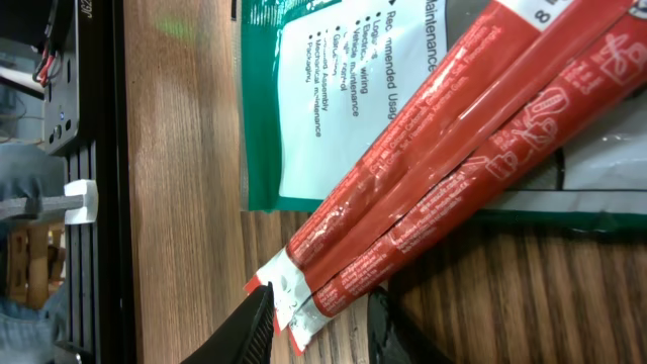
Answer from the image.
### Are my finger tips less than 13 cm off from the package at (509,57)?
Yep

